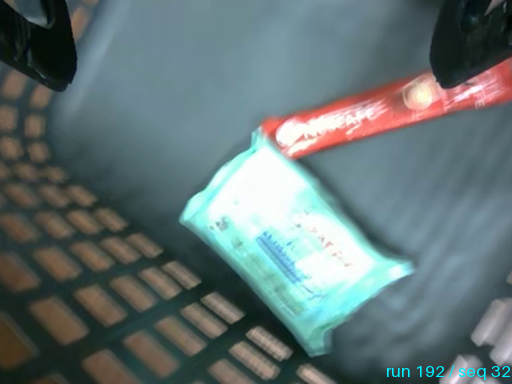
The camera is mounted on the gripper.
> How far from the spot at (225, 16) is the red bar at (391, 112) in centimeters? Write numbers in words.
fifteen centimetres
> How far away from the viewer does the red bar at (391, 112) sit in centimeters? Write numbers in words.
twenty-two centimetres
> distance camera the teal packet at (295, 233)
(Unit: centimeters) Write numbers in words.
twenty-one centimetres
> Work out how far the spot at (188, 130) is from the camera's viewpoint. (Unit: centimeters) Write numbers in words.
twenty-seven centimetres
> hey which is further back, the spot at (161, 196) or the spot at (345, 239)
the spot at (161, 196)
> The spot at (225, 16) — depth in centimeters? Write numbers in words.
twenty-seven centimetres
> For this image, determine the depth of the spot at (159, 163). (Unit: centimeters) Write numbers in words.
twenty-eight centimetres
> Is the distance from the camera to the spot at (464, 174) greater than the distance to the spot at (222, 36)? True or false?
false
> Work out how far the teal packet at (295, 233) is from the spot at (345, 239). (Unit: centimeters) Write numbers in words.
three centimetres
